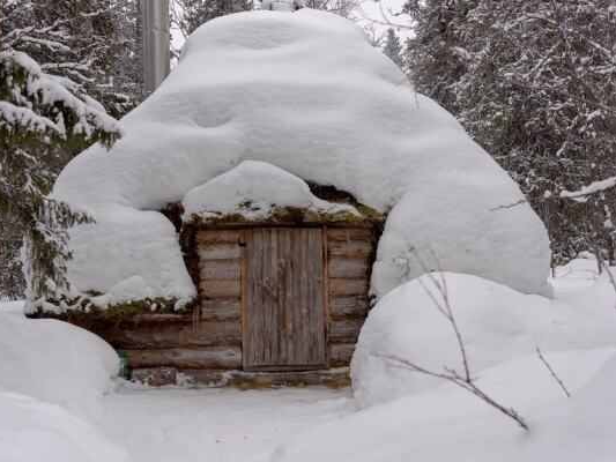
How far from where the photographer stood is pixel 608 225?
38.7 feet

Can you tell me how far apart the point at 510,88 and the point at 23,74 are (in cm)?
1138

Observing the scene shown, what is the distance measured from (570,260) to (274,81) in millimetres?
11822

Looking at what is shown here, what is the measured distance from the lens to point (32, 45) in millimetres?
11824

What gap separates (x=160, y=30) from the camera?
11.0 metres

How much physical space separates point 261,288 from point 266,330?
0.55 meters

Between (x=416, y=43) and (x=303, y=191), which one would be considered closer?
(x=303, y=191)

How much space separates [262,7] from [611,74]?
6.28 metres

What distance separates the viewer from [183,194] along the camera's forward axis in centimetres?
795

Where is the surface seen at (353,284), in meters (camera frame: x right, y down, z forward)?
(0.58, 0.69, 8.11)

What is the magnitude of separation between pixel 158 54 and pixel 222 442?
7553 mm

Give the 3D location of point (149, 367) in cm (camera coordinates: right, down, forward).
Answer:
(-201, 174, 793)

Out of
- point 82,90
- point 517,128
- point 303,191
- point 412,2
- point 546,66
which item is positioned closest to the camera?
point 82,90

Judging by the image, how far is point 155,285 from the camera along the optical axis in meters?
7.65

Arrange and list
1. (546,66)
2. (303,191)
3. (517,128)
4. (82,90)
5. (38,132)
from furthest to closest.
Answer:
(517,128) → (546,66) → (303,191) → (82,90) → (38,132)

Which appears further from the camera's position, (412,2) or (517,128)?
(412,2)

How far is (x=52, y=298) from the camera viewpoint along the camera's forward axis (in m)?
7.60

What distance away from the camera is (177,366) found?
799 cm

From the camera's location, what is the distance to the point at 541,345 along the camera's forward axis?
20.8 feet

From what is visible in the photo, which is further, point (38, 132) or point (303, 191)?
point (303, 191)

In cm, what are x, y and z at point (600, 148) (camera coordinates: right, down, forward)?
(614, -174, 1339)

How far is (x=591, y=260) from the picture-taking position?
17622 mm

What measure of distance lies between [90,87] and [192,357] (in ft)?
23.6
